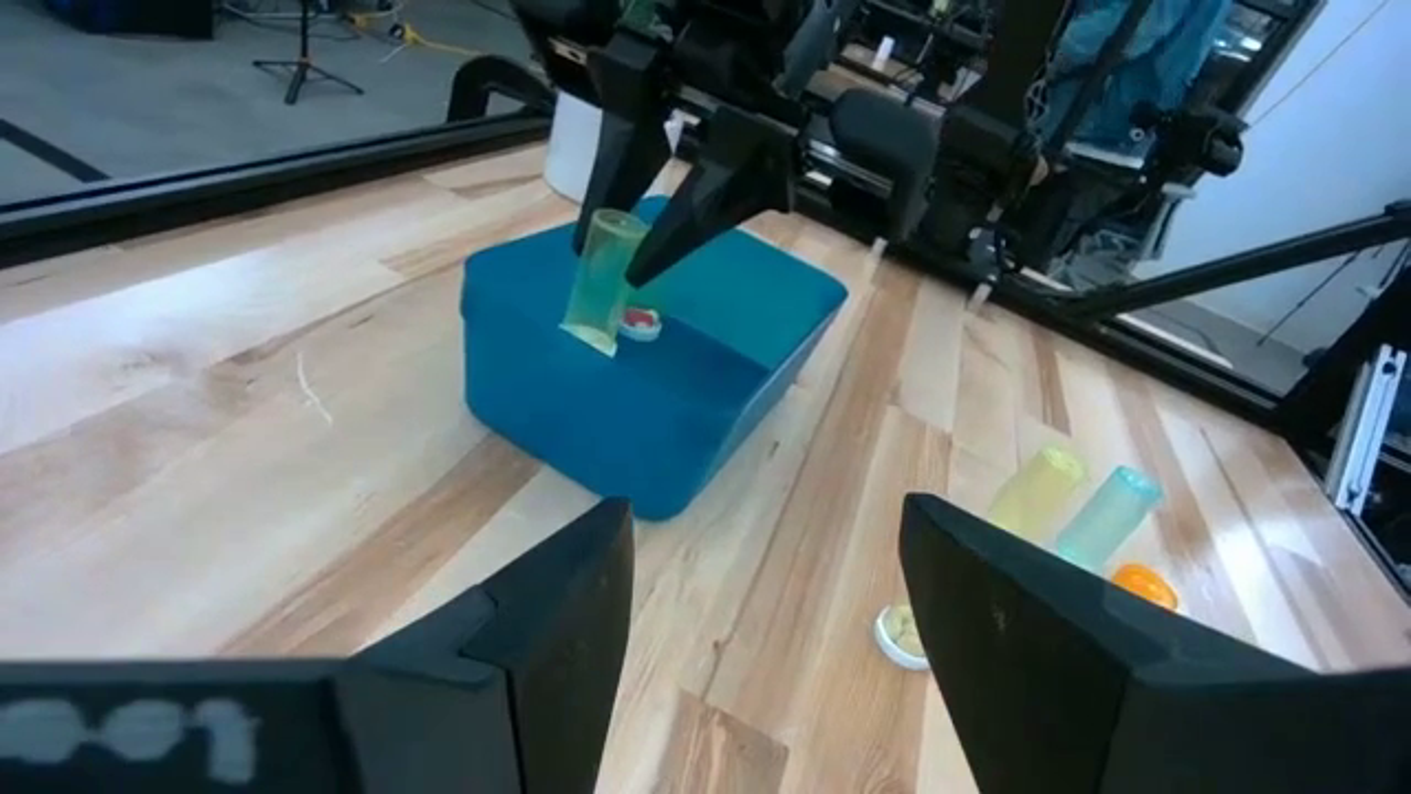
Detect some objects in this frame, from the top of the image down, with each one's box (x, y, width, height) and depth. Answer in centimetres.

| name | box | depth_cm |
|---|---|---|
| blue plastic bin | [461, 225, 386, 296] | 26.3 |
| small white round container | [620, 307, 41, 35] | 40.5 |
| light blue translucent cup | [1054, 465, 108, 108] | 32.9 |

